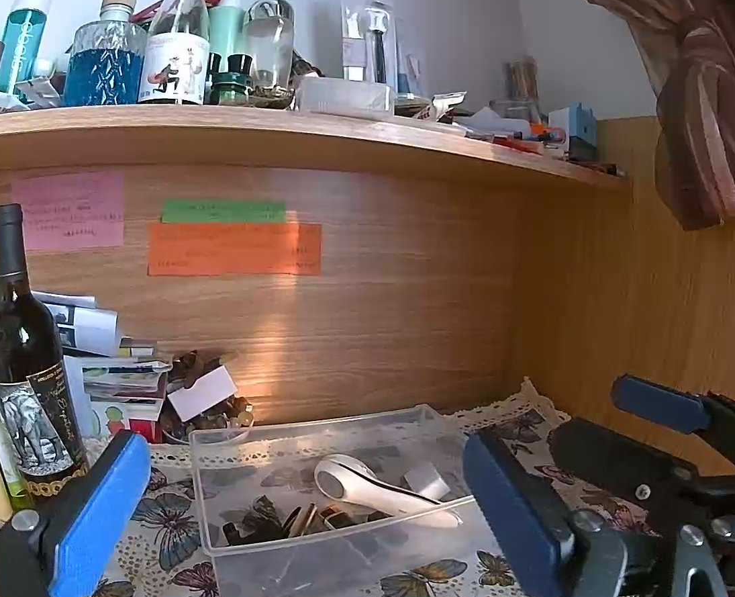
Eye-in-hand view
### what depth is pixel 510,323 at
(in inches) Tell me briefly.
In camera coordinates, pixel 510,323 has a depth of 24.7 in.

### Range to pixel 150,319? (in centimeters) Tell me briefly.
Pixel 150,319 appears at a camera distance of 42.9 cm.

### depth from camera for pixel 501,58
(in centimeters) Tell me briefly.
The distance from the camera to pixel 501,58 is 56.7 cm.

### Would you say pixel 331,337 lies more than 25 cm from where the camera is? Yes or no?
Yes.

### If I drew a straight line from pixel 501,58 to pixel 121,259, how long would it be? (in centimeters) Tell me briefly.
Going straight from pixel 501,58 to pixel 121,259 covers 63.1 cm.

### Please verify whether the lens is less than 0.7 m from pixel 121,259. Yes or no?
Yes.

